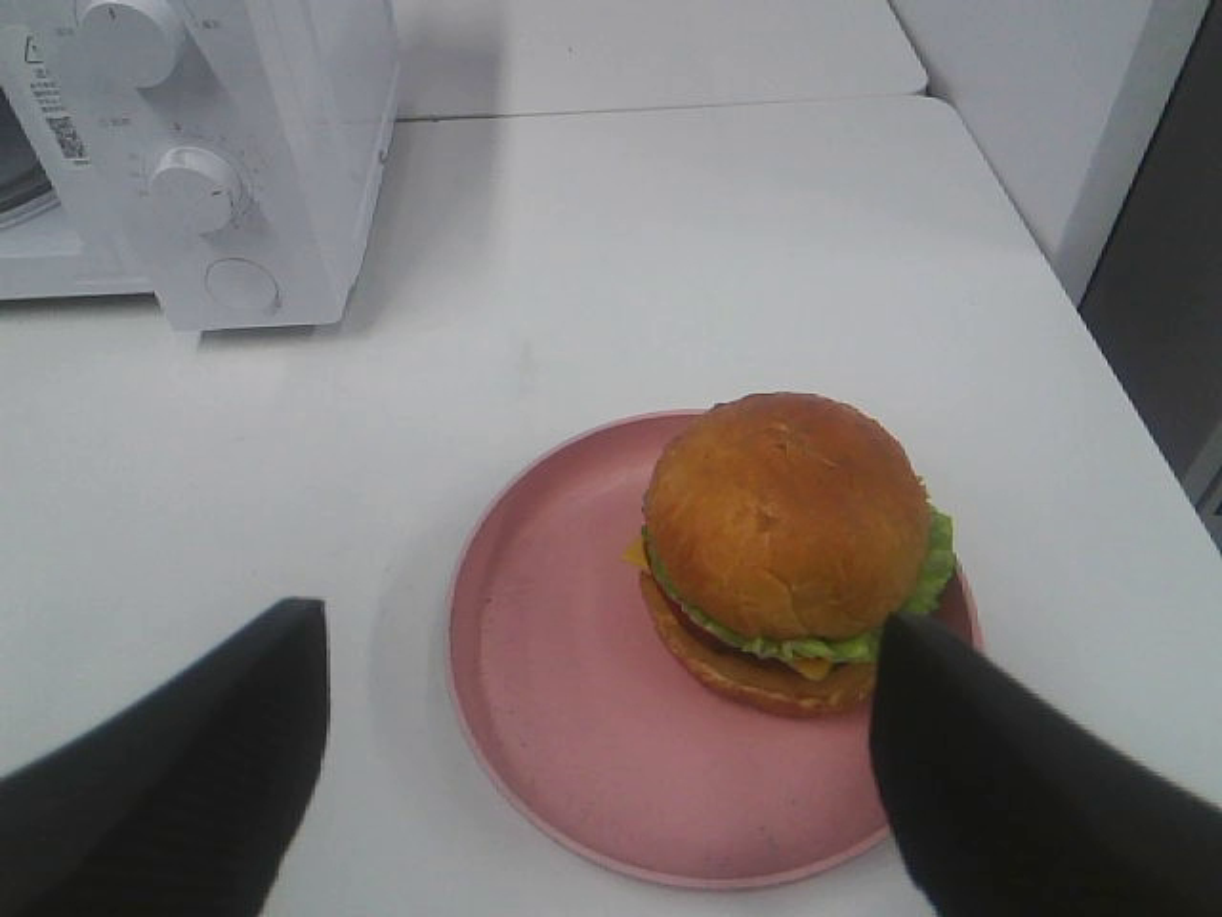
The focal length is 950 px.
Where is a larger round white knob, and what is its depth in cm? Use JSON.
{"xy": [134, 39], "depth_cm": 39.0}
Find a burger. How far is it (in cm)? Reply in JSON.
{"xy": [791, 533], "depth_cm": 30.4}
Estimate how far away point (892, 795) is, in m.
0.118
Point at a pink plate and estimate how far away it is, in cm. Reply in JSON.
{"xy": [673, 784], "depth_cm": 33.6}
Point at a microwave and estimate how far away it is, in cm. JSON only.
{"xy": [193, 144], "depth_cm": 44.0}
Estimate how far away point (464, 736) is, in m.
0.335
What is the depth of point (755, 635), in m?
0.315
